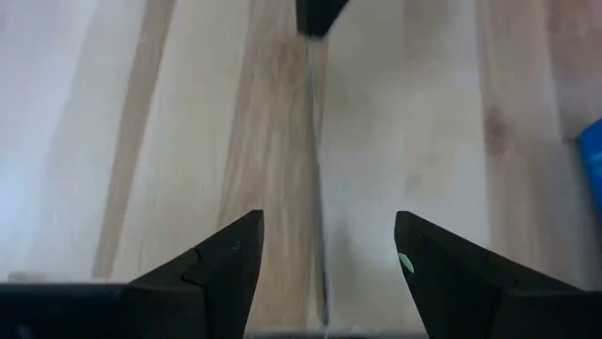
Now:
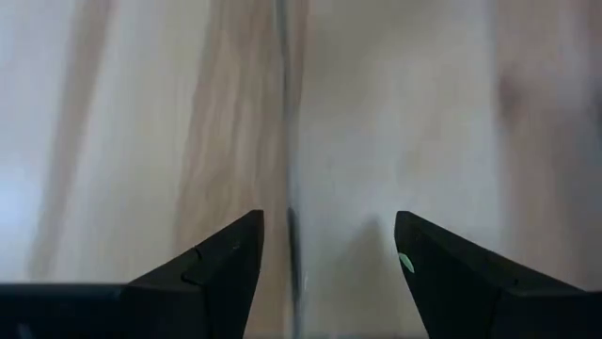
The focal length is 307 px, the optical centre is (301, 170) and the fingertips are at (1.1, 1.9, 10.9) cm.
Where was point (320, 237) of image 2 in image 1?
[339, 244]
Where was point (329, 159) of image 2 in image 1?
[346, 177]
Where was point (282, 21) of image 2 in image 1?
[305, 63]
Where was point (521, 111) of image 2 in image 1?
[506, 143]
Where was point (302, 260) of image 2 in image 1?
[324, 264]
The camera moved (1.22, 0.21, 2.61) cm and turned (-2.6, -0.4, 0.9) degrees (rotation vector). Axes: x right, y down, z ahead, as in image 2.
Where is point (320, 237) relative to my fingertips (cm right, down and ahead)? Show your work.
Same point in image 1: (339, 244)
Lens distortion: small
With the camera's turn undone = (339, 244) rotated by (2.6, 0.4, -0.9) degrees = (342, 229)
Parallax in x = 342 − 320 = 22 px
Pixels from centre = 342 − 301 = 41 px
Depth = (focal length × move right − pixels from centre × move ahead) ÷ parallax = (307 × 1.22 − 41 × 2.61) ÷ 22 = (374.54 − 107.01) ÷ 22 = 267.53 ÷ 22 = 12.2 cm
Right of the camera = (x − centre x) × depth ÷ focal length = (320 − 301) × 12.2 ÷ 307 = 0.8 cm
Down from the camera = (y − centre y) × depth ÷ focal length = (237 − 170) × 12.2 ÷ 307 = 2.7 cm
Offset = (right, down, depth) − fingertips = (0.8, 2.7, 12.2) − (1.1, 1.9, 10.9) = (-0.3, 0.8, 1.3) cm
Between the fingers? maybe
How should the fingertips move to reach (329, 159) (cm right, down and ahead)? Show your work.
Same point in image 1: (346, 177)
Lens distortion: small
With the camera's turn undone = (346, 177) rotated by (2.6, 0.4, -0.9) degrees = (348, 162)
Parallax in x = 348 − 329 = 19 px
Pixels from centre = 348 − 301 = 47 px
Depth = (focal length × move right − pixels from centre × move ahead) ÷ parallax = (307 × 1.22 − 47 × 2.61) ÷ 19 = (374.54 − 122.67) ÷ 19 = 251.87 ÷ 19 = 13.3 cm
Right of the camera = (x − centre x) × depth ÷ focal length = (329 − 301) × 13.3 ÷ 307 = 1.2 cm
Down from the camera = (y − centre y) × depth ÷ focal length = (159 − 170) × 13.3 ÷ 307 = -0.5 cm
Offset = (right, down, depth) − fingertips = (1.2, -0.5, 13.3) − (1.1, 1.9, 10.9) = (0.1, -2.4, 2.4) cm
Between the fingers? no
